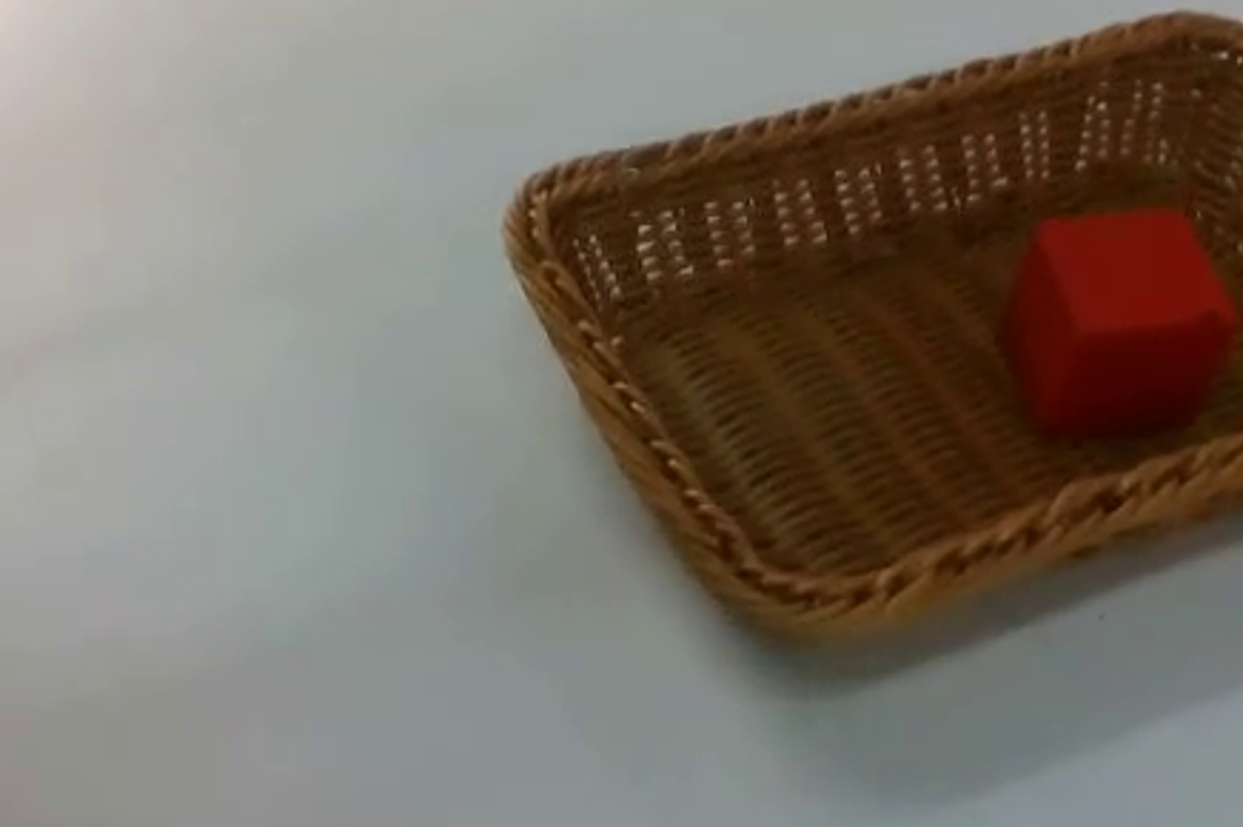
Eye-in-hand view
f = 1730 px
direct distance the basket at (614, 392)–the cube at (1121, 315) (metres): 0.154
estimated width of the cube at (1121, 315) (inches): 3.0
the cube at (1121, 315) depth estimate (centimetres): 51.6
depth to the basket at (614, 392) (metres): 0.496
